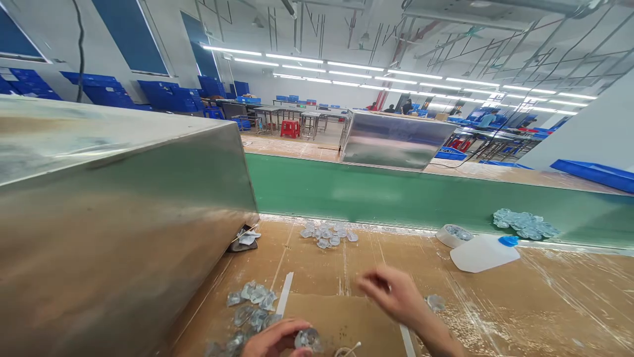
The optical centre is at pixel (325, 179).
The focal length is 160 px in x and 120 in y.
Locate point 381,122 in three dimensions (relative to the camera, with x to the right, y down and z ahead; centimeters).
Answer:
(31.1, -42.1, 86.4)

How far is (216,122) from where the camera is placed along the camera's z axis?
26.1cm

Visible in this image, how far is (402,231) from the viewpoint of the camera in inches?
21.50

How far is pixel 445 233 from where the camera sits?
1.653ft

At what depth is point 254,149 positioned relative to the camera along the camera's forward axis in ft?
3.681

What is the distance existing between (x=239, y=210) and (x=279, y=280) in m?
0.237

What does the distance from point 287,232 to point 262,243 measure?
0.077 meters

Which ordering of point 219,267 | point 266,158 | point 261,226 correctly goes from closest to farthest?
point 219,267
point 261,226
point 266,158

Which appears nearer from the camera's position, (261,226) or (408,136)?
(261,226)

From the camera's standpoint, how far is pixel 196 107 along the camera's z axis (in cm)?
530.0

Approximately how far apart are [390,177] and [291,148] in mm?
780

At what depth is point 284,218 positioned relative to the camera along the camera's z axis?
0.538m

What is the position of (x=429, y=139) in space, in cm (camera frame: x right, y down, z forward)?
(66.5, -34.1, 99.5)

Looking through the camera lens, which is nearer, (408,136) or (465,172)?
(408,136)

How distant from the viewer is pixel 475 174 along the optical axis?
1.154 metres

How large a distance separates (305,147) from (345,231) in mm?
965

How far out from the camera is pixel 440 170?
1156mm

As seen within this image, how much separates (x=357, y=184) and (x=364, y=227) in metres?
0.684

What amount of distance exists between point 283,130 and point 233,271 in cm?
421.2

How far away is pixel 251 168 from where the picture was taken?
128.6cm

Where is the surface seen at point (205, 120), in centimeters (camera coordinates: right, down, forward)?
(-20.4, -13.3, 26.3)

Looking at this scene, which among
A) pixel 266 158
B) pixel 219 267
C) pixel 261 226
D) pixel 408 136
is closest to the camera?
pixel 219 267
